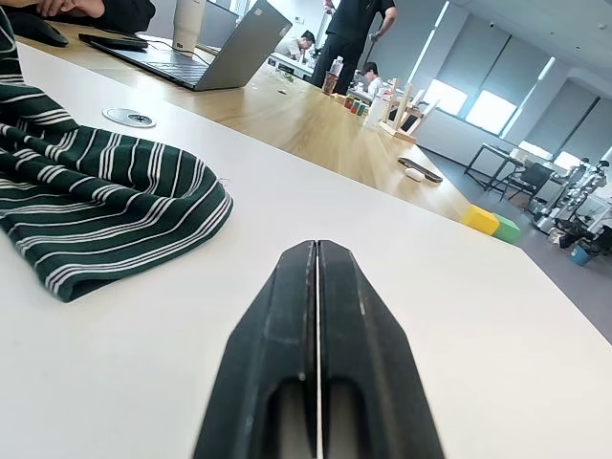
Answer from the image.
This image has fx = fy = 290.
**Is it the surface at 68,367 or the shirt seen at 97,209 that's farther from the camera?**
The farther one is the shirt seen at 97,209.

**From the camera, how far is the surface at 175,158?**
Approximately 26.4 centimeters.

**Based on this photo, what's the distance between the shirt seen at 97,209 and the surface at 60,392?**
Estimated: 13.5 centimeters.

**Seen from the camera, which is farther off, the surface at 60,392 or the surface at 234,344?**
The farther one is the surface at 60,392.

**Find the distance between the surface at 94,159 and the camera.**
About 24.9 centimeters from the camera.

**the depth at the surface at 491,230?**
58.8 centimeters from the camera.

